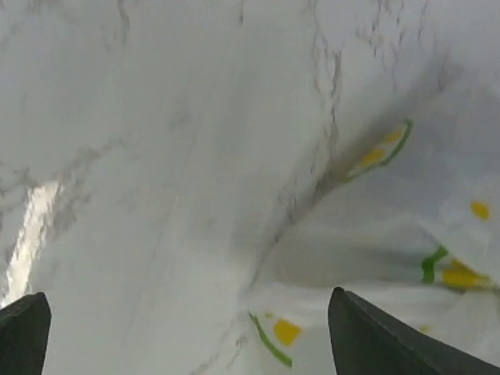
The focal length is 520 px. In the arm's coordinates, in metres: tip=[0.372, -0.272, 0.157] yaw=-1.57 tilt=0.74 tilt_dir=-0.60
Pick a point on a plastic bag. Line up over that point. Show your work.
Plastic bag: at (467, 224)
Where the gripper would land: (61, 206)
Offset right in the picture ≈ 0.188 m
Offset up in the picture ≈ -0.009 m
Picture right, in the arm's axes = (cos(yaw), sin(yaw)) = (cos(-1.57), sin(-1.57)) = (0.001, -1.000)
Picture up, in the arm's axes = (-sin(yaw), cos(yaw)) = (1.000, 0.001)
Move = offset right · picture right + offset up · picture up = 0.188 · (0.001, -1.000) + (-0.009) · (1.000, 0.001) = (-0.009, -0.188) m
Goal = tip + move = (0.372, -0.272) + (-0.009, -0.188) = (0.363, -0.460) m
Distance to move = √((-0.009)² + (-0.188)²) = 0.188 m
Already lined up (within 0.02 m)? 0.188 ≥ 0.02, so no
